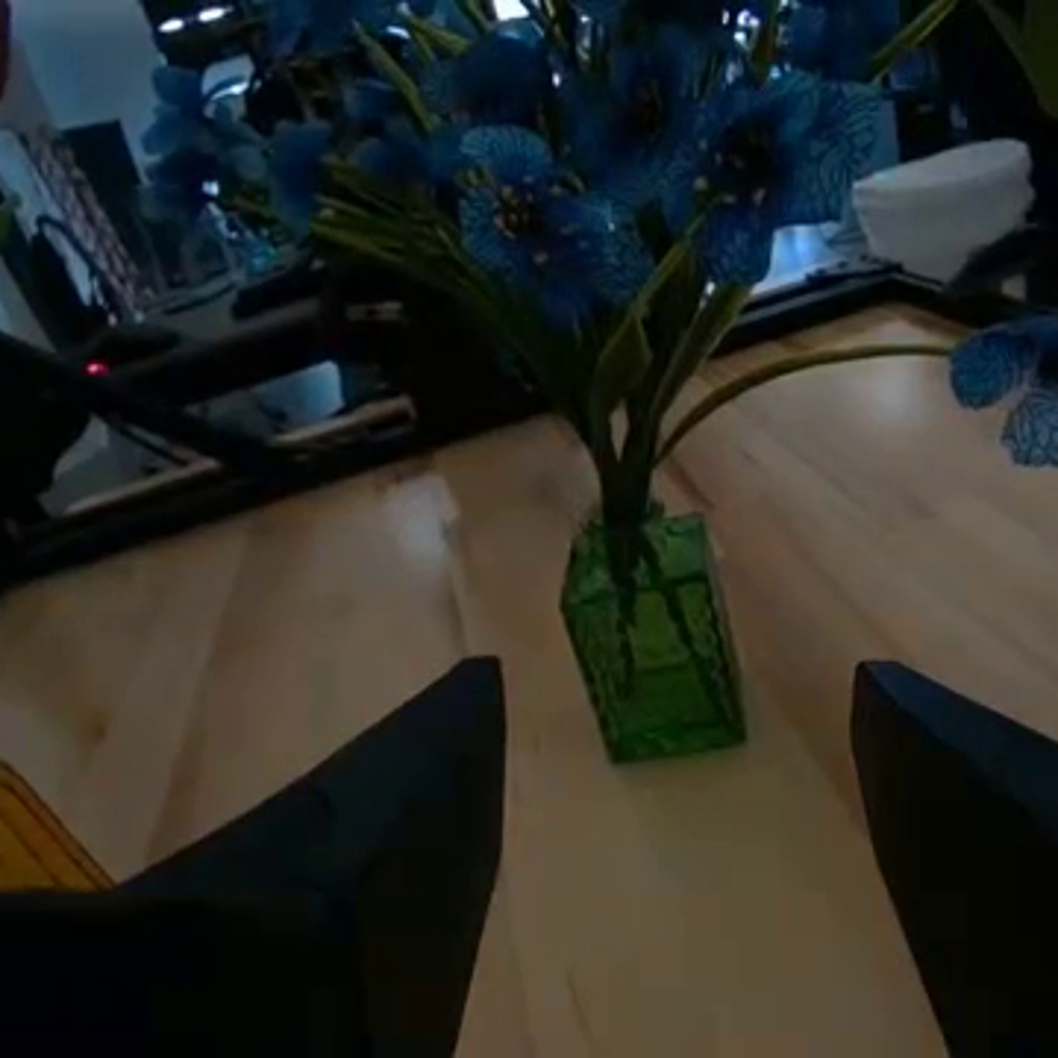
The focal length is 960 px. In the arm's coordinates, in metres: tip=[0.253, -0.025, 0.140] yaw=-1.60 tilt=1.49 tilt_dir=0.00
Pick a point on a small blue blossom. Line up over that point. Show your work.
Small blue blossom: pixel (1056, 357)
Going straight down, the gripper lands: below the picture
Gap right in the picture ≈ 0.076 m
Gap up in the picture ≈ 0.082 m
Picture right, in the arm's axes = (cos(yaw), sin(yaw)) = (cos(-1.60), sin(-1.60)) = (-0.029, -1.000)
Picture up, in the arm's axes = (-sin(yaw), cos(yaw)) = (1.000, -0.029)
Move = gap right × picture right + gap up × picture up = 0.076 × (-0.029, -1.000) + 0.082 × (1.000, -0.029) = (0.080, -0.078) m
New position = tip + move = (0.253, -0.025) + (0.080, -0.078) = (0.333, -0.103) m
Distance to move = √(0.080² + (-0.078)²) = 0.112 m
Lined up before the move (within 0.02 m)? 0.112 ≥ 0.02, so no
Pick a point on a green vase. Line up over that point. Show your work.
Green vase: pixel (653, 642)
Going straight down, the gripper lands: below the picture
Gap right in the picture ≈ -0.022 m
Gap up in the picture ≈ 0.185 m
Picture right, in the arm's axes = (cos(yaw), sin(yaw)) = (cos(-1.60), sin(-1.60)) = (-0.029, -1.000)
Picture up, in the arm's axes = (-sin(yaw), cos(yaw)) = (1.000, -0.029)
Move = gap right × picture right + gap up × picture up = -0.022 × (-0.029, -1.000) + 0.185 × (1.000, -0.029) = (0.186, 0.017) m
New position = tip + move = (0.253, -0.025) + (0.186, 0.017) = (0.439, -0.008) m
Distance to move = √(0.186² + 0.017²) = 0.187 m
Lined up before the move (within 0.02 m)? 0.187 ≥ 0.02, so no
